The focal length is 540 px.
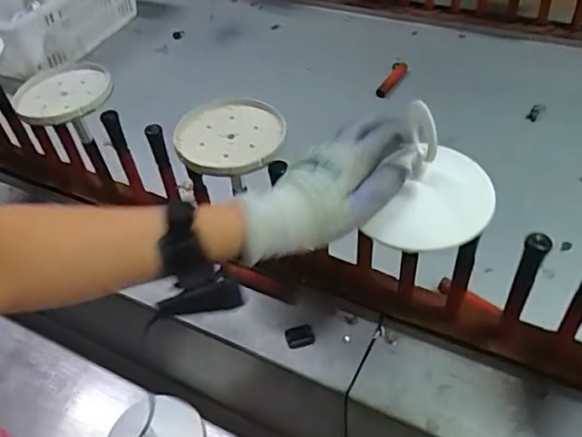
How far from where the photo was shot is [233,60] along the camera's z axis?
1083mm

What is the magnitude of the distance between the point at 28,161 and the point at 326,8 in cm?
60.5

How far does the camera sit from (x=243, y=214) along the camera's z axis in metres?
0.422

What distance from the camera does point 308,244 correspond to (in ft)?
1.412

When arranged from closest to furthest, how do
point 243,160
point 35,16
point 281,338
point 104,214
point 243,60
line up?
point 104,214 < point 243,160 < point 281,338 < point 35,16 < point 243,60

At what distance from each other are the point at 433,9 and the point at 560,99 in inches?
11.42

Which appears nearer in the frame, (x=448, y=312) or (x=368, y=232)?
(x=368, y=232)

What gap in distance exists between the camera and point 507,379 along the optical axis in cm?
52.8

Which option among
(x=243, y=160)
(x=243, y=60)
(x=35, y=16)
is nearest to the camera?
(x=243, y=160)

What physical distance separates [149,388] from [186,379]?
6.0 centimetres

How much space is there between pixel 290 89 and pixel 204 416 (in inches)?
23.83

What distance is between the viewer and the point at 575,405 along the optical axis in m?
0.504

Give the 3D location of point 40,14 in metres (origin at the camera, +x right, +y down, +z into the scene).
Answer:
(-0.425, -0.345, 0.921)

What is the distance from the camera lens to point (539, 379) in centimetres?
52.1

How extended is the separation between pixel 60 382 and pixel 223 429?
25.5cm

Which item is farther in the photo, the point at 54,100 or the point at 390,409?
the point at 54,100

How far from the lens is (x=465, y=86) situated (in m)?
0.969

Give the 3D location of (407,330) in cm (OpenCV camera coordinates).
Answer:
(12.5, 12.0, 57.7)

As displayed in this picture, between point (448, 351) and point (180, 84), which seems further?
point (180, 84)

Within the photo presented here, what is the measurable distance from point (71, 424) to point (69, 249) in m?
0.461

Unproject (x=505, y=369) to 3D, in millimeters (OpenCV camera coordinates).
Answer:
(213, 149, 534)

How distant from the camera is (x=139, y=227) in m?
0.402

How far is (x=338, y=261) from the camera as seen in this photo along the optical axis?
0.632 metres
